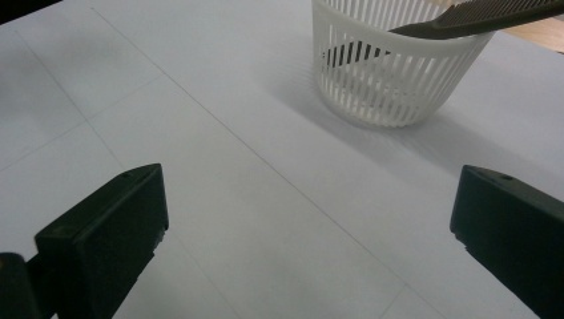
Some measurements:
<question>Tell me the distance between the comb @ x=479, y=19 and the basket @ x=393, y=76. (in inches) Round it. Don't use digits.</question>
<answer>two inches</answer>
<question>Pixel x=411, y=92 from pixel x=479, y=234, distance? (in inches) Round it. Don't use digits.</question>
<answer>six inches</answer>
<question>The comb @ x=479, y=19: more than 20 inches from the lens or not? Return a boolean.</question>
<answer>false</answer>
